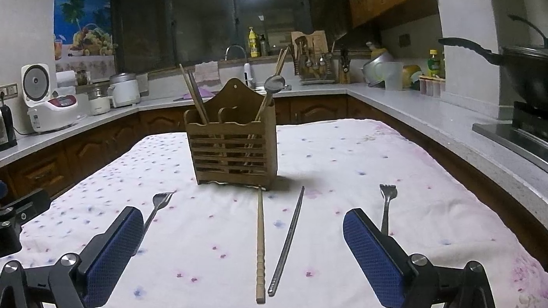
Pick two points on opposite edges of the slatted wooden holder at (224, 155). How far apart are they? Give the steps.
True size ≈ 18.8 cm
Edge pixels: (228, 81), (233, 183)
Apparent size = √((233 - 228)² + (183 - 81)²) = 102 px
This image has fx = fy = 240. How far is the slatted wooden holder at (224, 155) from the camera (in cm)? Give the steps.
Distance from the camera = focal length · true size / apparent size = 240 · 18.8 / 102 = 44.2 cm
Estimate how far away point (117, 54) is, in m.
2.28
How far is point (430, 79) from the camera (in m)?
0.83
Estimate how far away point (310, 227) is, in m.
0.28
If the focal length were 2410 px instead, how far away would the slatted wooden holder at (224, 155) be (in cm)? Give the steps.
Distance from the camera = focal length · true size / apparent size = 2410 · 18.8 / 102 = 444.2 cm
